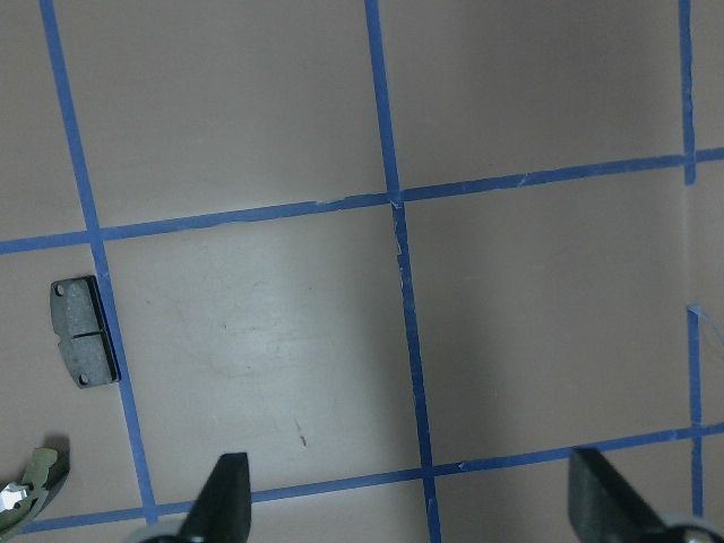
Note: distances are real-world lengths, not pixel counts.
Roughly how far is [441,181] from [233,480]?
0.332 metres

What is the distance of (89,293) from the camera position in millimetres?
413

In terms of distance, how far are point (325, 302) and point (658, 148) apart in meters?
0.300

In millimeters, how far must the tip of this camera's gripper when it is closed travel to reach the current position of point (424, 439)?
309

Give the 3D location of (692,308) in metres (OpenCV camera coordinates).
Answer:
(0.280, 0.030, 0.447)

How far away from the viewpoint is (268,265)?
426 millimetres

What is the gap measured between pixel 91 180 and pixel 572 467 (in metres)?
0.401

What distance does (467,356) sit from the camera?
0.445m

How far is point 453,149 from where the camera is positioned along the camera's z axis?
0.419 meters

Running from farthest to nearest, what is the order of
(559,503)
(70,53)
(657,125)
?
1. (559,503)
2. (657,125)
3. (70,53)

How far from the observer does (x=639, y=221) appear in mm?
434

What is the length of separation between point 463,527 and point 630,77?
406mm

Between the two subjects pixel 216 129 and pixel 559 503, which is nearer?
pixel 216 129

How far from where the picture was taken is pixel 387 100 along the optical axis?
1.349 ft

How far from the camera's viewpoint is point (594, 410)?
45.8 centimetres

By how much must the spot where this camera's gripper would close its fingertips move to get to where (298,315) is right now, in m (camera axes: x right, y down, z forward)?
(-0.068, -0.023, 0.273)

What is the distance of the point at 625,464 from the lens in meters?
0.466

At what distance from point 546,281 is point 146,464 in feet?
1.222

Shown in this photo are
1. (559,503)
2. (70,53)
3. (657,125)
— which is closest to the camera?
(70,53)

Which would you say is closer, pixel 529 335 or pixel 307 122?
pixel 307 122

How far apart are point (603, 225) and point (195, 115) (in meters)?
0.340

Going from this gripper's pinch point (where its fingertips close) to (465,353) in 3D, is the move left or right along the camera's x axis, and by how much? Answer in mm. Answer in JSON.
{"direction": "right", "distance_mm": 73}

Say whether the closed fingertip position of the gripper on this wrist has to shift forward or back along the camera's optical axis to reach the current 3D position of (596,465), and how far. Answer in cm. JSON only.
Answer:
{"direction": "back", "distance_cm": 2.9}

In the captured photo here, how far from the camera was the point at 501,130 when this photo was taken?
0.418m

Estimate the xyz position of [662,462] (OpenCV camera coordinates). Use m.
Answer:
(0.266, 0.169, 0.468)

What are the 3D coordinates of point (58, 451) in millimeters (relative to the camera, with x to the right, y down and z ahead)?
(-251, 146, 428)
